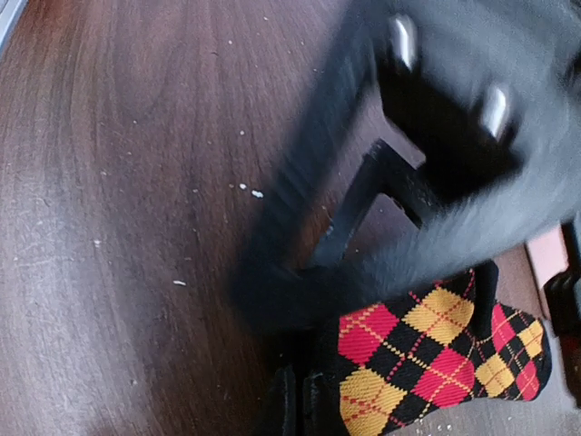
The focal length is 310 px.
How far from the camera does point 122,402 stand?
0.079 m

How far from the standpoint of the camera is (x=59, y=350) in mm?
75

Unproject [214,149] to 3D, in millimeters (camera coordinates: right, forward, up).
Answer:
(-36, 132, 30)

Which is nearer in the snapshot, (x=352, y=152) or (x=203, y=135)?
(x=203, y=135)

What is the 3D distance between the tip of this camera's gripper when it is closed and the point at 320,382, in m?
0.016

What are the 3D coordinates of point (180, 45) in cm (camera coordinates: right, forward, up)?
(-6.4, 14.5, 9.4)

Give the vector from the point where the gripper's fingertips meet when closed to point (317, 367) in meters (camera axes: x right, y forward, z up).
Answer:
(0.006, 0.002, 0.004)

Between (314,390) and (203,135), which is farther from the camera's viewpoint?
(203,135)

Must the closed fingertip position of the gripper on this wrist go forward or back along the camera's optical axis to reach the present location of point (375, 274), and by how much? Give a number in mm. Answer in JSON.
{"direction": "back", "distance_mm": 35}

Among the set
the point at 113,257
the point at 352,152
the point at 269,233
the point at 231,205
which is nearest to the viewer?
the point at 269,233

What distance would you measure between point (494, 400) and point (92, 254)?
25.4cm

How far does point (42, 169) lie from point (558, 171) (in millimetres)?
153

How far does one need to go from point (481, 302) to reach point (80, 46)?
10.84 inches

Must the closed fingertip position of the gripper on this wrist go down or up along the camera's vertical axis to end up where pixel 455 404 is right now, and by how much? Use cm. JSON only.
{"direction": "down", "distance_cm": 5.5}

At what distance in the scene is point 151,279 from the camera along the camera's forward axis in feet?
0.328

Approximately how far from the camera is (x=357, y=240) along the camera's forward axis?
5.95 inches

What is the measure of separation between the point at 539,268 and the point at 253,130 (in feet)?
0.988

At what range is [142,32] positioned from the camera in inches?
5.37

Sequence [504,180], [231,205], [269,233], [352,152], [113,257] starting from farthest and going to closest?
1. [352,152]
2. [231,205]
3. [113,257]
4. [269,233]
5. [504,180]

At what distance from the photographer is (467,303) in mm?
164

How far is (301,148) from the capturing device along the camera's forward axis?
0.064 meters

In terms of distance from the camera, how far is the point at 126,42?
129 millimetres

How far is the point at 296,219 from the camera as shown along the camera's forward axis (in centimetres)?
6.5

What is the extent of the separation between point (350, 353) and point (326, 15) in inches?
10.32

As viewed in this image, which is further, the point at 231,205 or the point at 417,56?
the point at 231,205

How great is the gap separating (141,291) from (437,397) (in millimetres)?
152

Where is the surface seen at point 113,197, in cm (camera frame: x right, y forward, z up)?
(-6.9, 10.3, 0.7)
